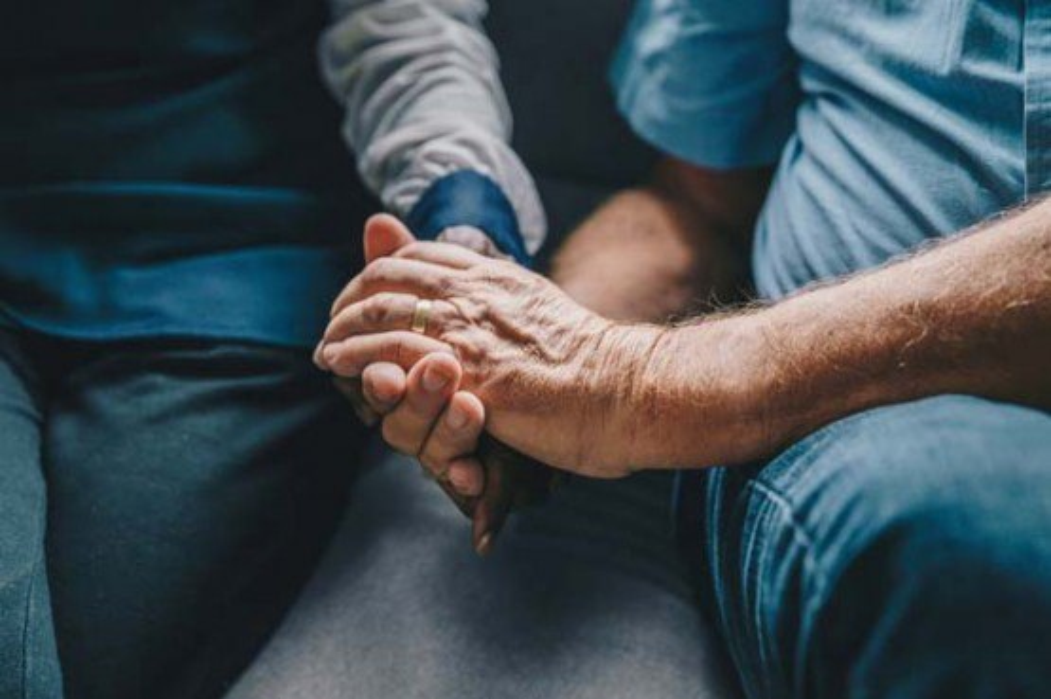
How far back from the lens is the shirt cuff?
I'd say 851 mm.
